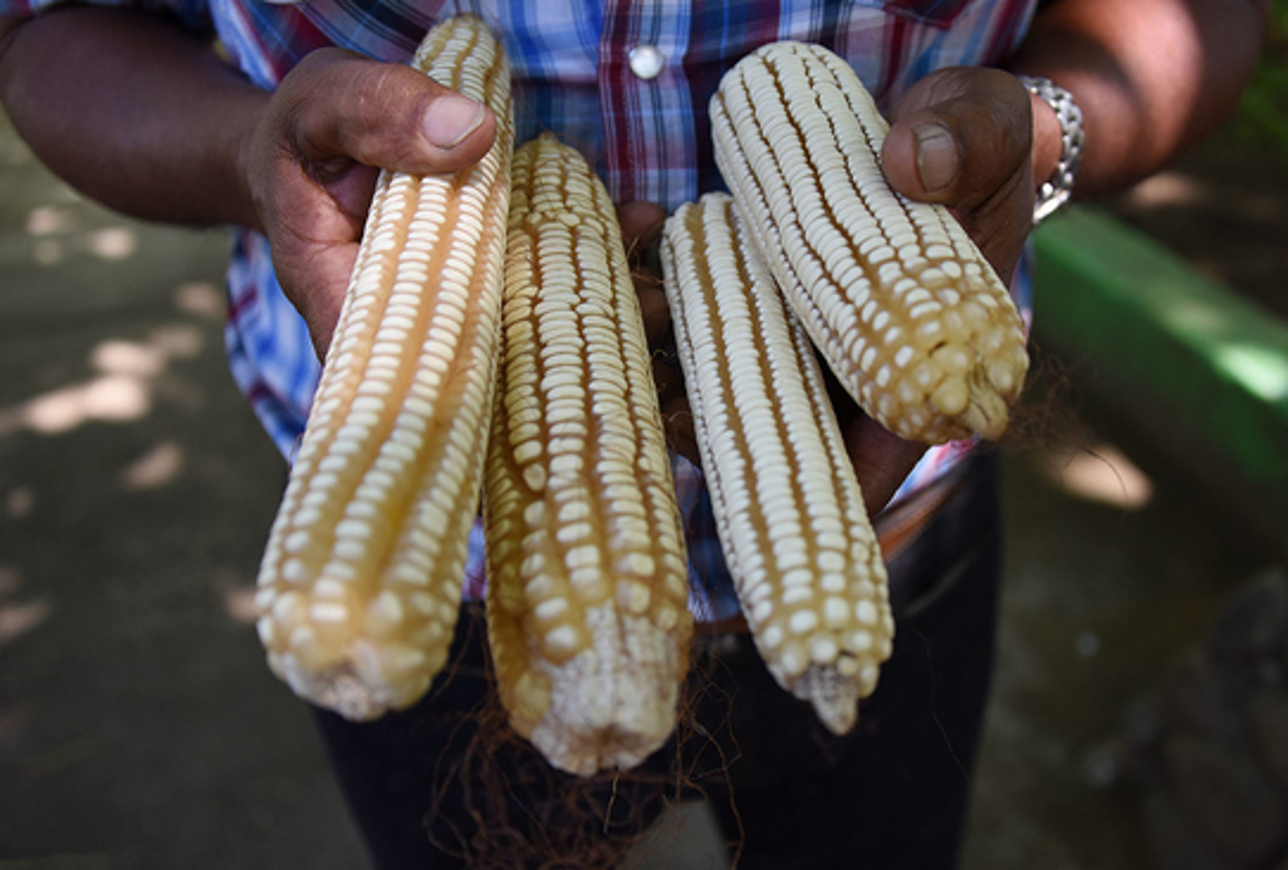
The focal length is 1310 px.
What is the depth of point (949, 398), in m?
0.360
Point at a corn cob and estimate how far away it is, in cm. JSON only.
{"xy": [395, 426], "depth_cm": 34.4}
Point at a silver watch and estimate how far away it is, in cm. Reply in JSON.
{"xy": [1068, 146], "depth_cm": 48.9}
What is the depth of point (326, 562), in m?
0.321
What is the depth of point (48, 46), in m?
0.518
